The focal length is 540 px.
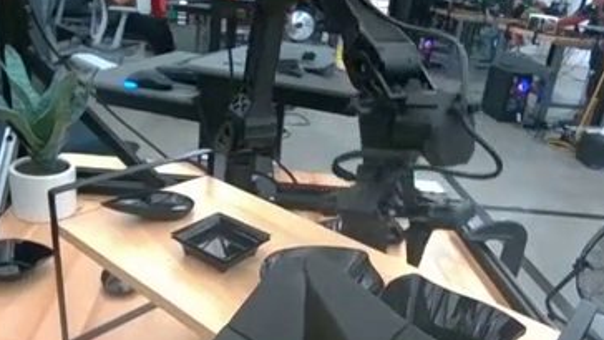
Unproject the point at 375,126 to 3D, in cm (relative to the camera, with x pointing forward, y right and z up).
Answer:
(60.7, 7.9, 4.7)

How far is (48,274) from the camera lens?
63.9 centimetres

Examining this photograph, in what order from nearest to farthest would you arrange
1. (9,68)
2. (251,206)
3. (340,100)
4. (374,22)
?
(251,206) → (374,22) → (9,68) → (340,100)

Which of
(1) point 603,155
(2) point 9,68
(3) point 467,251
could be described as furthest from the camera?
(1) point 603,155

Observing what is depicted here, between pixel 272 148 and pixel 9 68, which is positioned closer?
pixel 9 68

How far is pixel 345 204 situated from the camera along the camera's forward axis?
60.0 cm

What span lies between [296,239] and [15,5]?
56.4cm

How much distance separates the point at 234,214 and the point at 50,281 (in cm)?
27.5

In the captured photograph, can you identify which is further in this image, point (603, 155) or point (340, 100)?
point (603, 155)

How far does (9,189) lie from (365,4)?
591 millimetres

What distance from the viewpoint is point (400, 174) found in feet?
1.99

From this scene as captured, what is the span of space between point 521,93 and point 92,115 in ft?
15.09

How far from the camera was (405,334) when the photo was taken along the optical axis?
0.07m

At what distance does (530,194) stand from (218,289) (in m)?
3.30

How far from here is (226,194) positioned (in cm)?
57.8

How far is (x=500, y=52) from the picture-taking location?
5040 mm

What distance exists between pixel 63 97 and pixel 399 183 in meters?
0.46

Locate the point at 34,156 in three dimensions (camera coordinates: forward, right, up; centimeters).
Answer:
(75.0, -39.0, 1.9)

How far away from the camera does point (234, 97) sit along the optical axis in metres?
0.88

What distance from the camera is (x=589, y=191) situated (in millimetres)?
3562

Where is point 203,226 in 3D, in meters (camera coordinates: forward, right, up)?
(0.469, -0.088, -0.050)

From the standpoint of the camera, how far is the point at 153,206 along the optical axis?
49.0 centimetres

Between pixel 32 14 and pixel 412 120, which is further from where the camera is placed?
pixel 32 14
